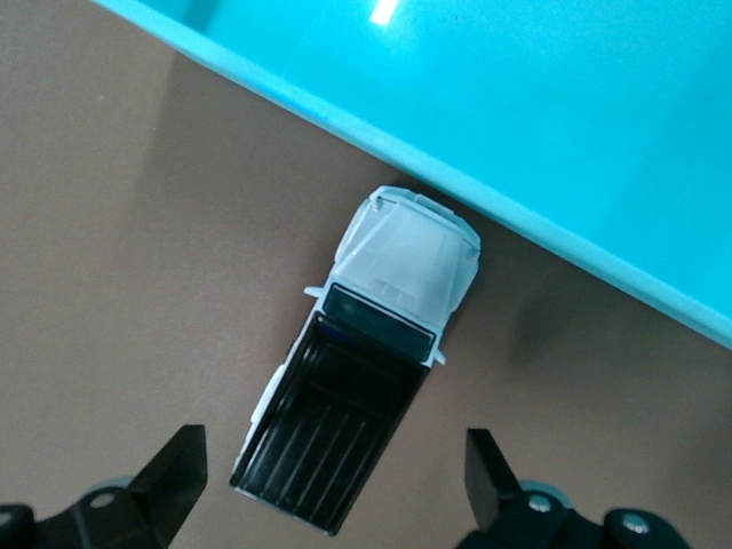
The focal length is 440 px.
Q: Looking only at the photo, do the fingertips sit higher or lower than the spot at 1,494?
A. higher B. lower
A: A.
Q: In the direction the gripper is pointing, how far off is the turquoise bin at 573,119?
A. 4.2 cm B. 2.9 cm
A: B.
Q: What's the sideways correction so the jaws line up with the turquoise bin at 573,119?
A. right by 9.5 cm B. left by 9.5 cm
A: A.
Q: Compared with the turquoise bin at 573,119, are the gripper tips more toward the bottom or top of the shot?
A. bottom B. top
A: A.
